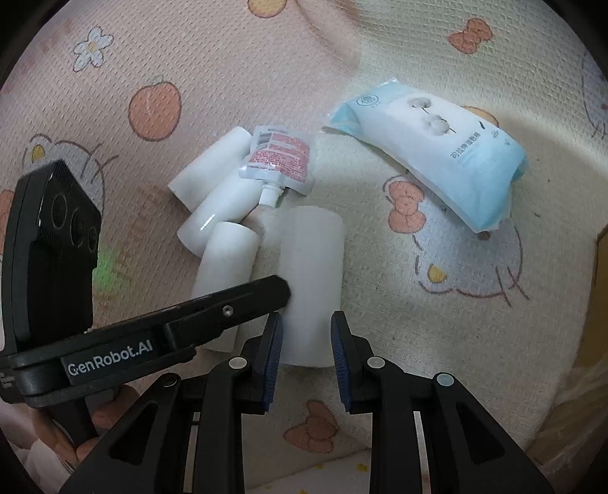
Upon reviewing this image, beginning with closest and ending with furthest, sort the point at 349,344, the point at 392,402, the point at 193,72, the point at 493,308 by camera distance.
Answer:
the point at 392,402, the point at 349,344, the point at 493,308, the point at 193,72

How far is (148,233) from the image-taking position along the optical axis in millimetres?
226

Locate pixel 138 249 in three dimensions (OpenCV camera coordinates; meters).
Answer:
(-0.192, -0.005, 0.219)

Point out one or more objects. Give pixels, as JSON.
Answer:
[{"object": "red-and-white spout pouch", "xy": [279, 159]}, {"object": "blue wipes pack", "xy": [436, 159]}]

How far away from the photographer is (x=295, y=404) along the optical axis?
166 mm

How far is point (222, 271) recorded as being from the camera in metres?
0.20

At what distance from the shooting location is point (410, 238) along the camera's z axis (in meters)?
0.20

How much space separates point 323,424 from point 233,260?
16.4cm

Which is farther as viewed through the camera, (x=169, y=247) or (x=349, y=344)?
(x=169, y=247)

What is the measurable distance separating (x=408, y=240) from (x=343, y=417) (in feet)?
0.52

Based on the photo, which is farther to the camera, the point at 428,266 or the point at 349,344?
the point at 428,266

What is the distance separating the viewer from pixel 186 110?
216mm

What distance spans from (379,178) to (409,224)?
66 millimetres

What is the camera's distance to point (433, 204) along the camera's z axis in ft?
0.65

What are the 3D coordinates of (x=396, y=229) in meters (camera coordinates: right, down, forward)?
(0.083, -0.023, 0.202)

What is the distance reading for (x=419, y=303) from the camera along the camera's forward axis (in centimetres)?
17.1

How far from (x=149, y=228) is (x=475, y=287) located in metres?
0.33

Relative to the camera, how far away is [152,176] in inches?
8.50
